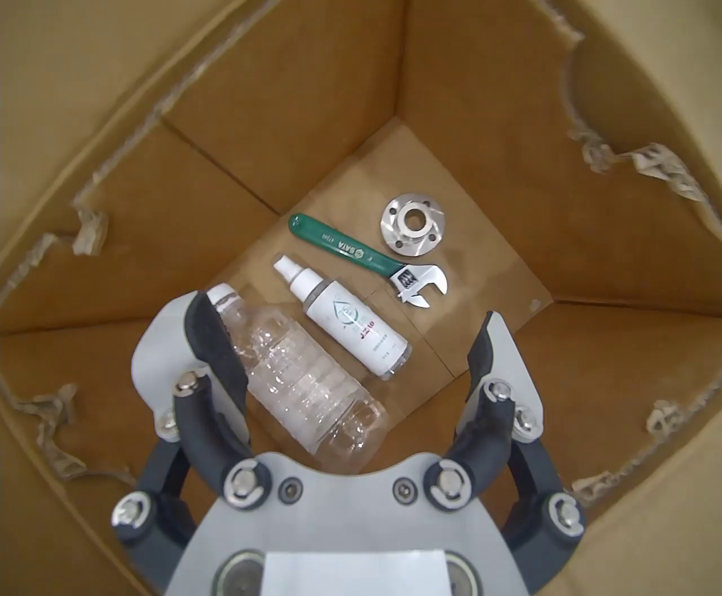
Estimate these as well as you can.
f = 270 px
(1) What's the straight distance from the green-handled wrench located at column 361, row 260 over to the spot at pixel column 554, row 309?
Solution: 7 in.
(2) the depth at the white spray bottle located at column 370, row 342?
Solution: 9 in.
(3) Taking depth into account, what's the distance between the round metal flange located at column 412, row 222 and the white spray bottle located at column 370, row 342?
Solution: 5 in.
(4) What's the z-distance of the spot at pixel column 482, row 232 from the camera?
Solution: 10 in.
(5) Where along the depth axis is the round metal flange located at column 412, row 222, counting from the camera?
Solution: 10 in.
(6) depth from camera for the green-handled wrench located at column 361, row 260
Solution: 10 in.
